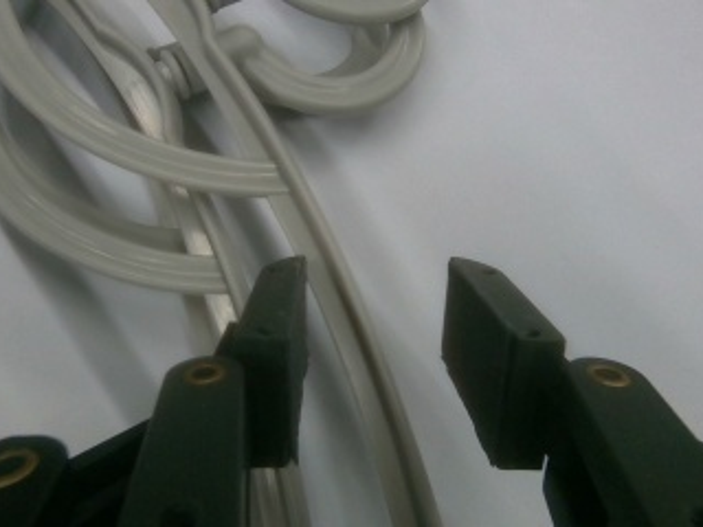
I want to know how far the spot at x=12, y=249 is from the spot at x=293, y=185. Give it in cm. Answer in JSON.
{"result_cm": 9.0}
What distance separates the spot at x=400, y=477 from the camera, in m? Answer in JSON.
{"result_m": 0.094}
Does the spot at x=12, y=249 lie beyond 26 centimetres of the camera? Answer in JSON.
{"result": false}
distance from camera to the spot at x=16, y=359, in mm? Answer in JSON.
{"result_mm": 119}
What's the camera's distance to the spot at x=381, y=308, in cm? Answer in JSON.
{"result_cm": 13.7}
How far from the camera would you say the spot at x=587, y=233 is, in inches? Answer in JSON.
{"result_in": 6.1}
